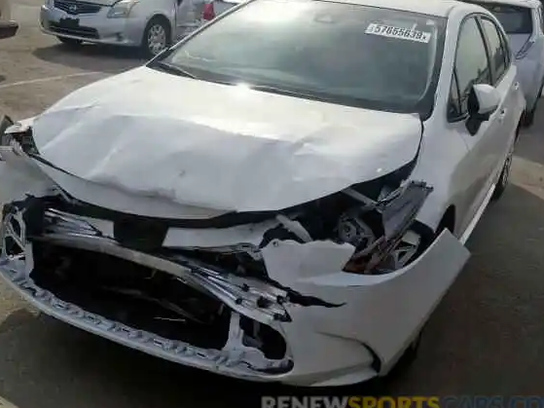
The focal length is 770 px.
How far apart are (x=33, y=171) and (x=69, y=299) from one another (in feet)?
1.96

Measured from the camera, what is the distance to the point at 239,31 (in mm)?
4688

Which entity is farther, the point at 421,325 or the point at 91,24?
the point at 91,24

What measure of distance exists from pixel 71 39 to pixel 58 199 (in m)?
9.53

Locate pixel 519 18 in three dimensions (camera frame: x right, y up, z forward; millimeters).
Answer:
(3424, 2575, 10661)

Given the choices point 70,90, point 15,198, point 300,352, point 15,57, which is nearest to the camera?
point 300,352

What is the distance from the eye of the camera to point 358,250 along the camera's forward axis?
10.1 ft

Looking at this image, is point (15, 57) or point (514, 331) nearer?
point (514, 331)

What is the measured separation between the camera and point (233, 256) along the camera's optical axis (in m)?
3.02

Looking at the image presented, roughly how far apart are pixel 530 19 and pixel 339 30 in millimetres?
7028

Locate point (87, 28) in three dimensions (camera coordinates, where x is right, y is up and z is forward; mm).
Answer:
(-2788, 2641, 11594)

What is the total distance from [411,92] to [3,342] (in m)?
2.42

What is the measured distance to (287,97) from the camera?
400cm

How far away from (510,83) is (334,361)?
3670 millimetres

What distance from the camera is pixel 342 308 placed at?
2.93 m

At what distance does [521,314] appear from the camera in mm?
4621

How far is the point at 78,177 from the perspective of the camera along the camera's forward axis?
320 cm

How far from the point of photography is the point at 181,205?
9.96 feet

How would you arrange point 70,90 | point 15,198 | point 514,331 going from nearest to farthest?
point 15,198
point 514,331
point 70,90

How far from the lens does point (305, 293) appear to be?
289 centimetres

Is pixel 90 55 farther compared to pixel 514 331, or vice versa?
pixel 90 55

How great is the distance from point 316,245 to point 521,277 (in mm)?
2767

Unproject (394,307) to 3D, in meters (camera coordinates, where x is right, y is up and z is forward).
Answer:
(0.50, -0.42, 3.13)
